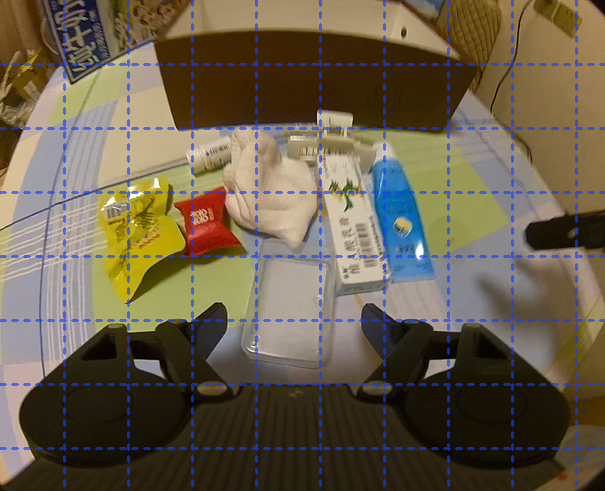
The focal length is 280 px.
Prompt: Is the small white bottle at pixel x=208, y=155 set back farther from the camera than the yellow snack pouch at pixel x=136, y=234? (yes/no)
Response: Yes.

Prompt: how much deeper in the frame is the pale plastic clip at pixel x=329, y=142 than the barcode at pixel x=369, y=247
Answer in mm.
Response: 40 mm.

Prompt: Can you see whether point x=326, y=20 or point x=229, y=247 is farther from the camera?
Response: Point x=326, y=20.

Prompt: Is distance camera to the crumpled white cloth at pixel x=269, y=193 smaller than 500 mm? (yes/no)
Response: Yes.

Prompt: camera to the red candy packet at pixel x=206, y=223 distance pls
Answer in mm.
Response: 213 mm.

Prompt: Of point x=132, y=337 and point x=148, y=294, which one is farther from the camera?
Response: Point x=148, y=294.

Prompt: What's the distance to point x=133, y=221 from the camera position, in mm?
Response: 212 mm.

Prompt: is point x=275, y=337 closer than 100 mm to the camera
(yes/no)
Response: No.

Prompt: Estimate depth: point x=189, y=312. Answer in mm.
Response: 202 mm.

